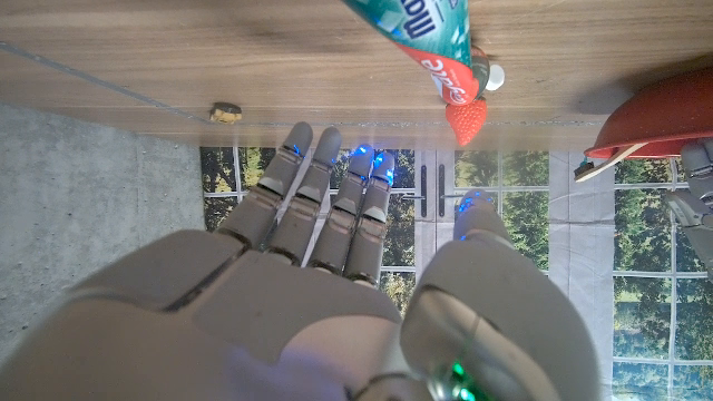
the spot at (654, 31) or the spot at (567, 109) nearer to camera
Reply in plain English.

Closer: the spot at (654, 31)

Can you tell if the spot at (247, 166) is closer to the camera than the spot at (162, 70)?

no

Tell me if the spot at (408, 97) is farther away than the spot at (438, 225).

no

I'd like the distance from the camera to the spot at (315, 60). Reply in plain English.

20 centimetres.

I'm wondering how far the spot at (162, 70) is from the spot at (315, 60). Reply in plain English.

~15 centimetres

